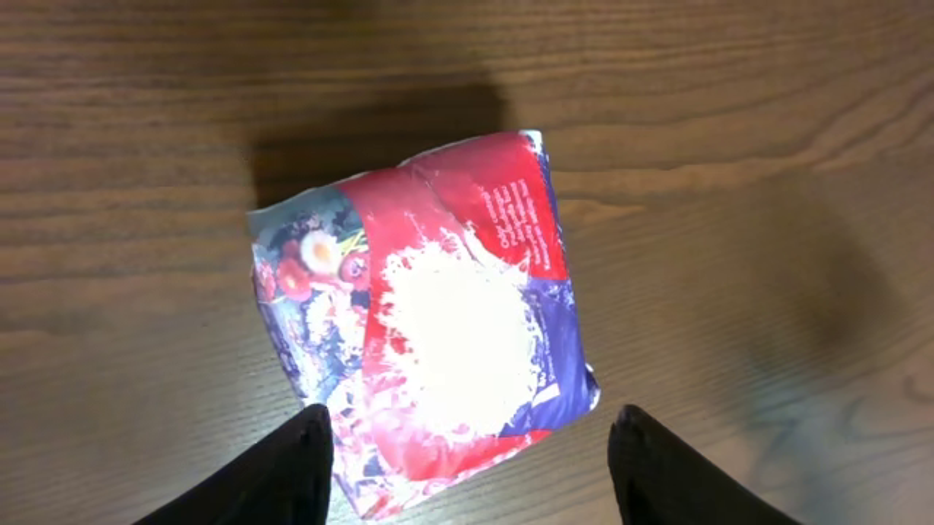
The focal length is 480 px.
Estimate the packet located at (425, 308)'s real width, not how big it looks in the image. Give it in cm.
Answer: 11.5 centimeters.
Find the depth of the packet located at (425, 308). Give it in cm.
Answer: 17.4 centimeters.
